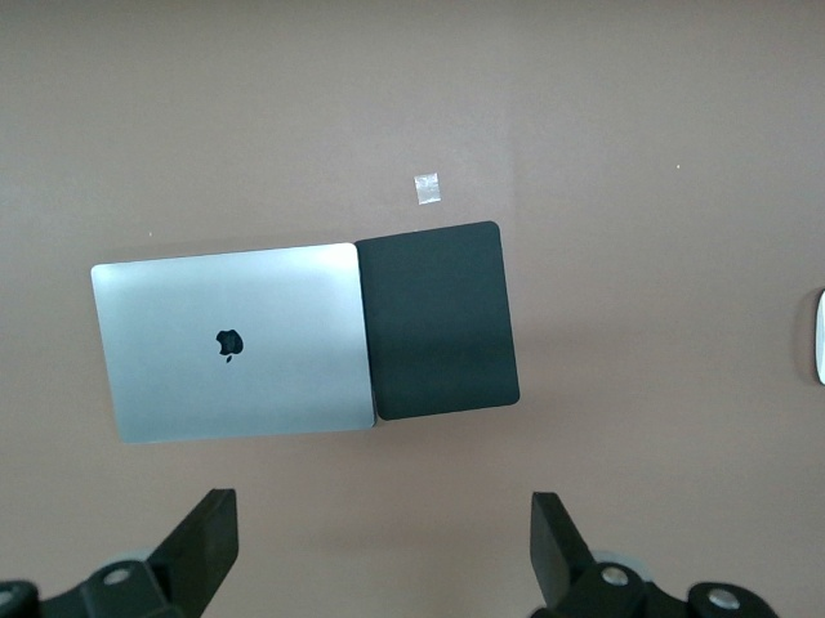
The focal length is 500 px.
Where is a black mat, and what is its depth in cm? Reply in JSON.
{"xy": [440, 321], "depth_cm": 55.3}
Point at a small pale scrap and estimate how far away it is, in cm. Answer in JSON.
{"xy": [426, 188], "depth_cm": 53.5}
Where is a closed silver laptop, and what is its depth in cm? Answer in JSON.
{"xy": [232, 340], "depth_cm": 55.1}
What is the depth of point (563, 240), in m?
0.538
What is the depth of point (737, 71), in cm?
50.5
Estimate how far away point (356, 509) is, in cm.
59.2
